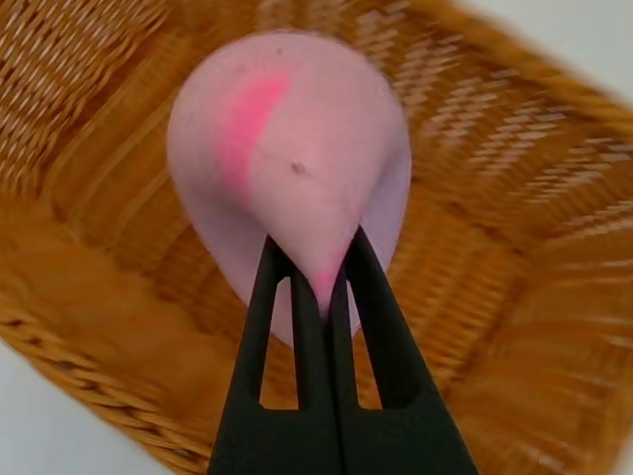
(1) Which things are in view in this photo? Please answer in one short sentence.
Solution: A black gripper, a soft pink object and a woven basket on a pale surface are in view.
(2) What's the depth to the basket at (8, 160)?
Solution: Roughly 263 mm from the viewpoint.
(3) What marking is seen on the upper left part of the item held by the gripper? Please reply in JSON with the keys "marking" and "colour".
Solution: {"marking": "streak", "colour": "bright pink"}
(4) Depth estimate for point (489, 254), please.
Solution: That's 293 mm.
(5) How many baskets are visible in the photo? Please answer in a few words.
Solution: One basket.
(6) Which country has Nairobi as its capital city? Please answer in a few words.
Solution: Kenya.
